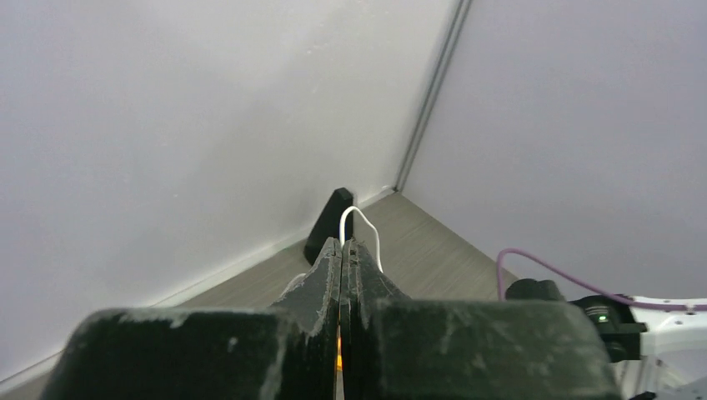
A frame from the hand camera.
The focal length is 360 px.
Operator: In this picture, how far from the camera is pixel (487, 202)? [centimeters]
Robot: About 101.2 centimeters from the camera.
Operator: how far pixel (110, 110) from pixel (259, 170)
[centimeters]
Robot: ~29.1 centimeters
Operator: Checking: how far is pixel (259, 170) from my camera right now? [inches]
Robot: Pixel (259, 170) sits about 28.3 inches away.
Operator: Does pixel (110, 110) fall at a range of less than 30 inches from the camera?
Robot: Yes.
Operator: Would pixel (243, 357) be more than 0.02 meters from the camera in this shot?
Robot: Yes.
